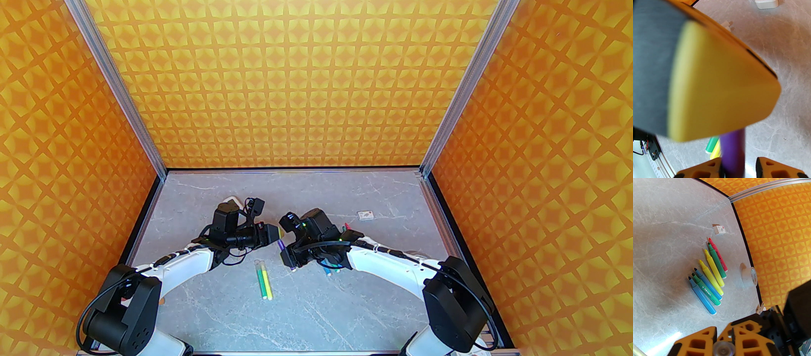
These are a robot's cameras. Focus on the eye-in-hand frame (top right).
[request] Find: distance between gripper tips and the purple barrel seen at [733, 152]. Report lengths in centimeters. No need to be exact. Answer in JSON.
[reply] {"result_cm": 3}
